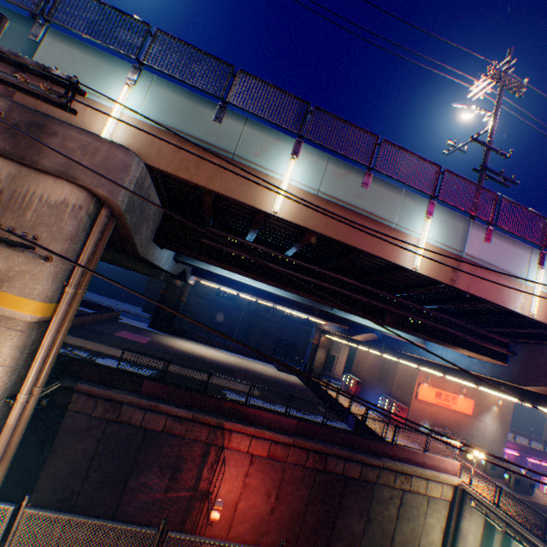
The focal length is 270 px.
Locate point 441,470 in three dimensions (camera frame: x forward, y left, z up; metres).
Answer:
(18.11, -11.12, -13.04)

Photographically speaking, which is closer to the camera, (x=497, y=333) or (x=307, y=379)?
(x=497, y=333)

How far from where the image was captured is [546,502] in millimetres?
19188

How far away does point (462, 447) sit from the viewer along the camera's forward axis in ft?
75.9

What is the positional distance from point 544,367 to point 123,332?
31.4m

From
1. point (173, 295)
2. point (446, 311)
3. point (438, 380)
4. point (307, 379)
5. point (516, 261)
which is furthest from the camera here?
point (173, 295)

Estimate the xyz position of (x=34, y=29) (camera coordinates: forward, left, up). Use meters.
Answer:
(7.23, 6.32, 6.45)

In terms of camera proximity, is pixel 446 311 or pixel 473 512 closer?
pixel 446 311

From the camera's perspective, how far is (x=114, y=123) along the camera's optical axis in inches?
293

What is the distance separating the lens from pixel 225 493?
1509cm

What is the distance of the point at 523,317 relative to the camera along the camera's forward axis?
33.7 ft

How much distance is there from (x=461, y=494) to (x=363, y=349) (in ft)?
65.5

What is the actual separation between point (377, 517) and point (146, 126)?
23.3 m

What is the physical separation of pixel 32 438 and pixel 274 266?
14.7m

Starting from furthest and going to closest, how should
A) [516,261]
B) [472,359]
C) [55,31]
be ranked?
1. [472,359]
2. [516,261]
3. [55,31]

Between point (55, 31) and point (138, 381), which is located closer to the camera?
point (55, 31)

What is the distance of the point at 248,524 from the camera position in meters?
15.2

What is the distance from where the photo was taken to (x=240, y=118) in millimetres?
8250

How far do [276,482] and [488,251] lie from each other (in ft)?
52.3

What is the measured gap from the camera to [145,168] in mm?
7633

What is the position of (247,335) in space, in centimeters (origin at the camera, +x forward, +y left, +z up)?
(5091, 485, -1153)

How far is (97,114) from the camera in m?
7.45

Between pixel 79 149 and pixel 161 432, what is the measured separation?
14162 mm
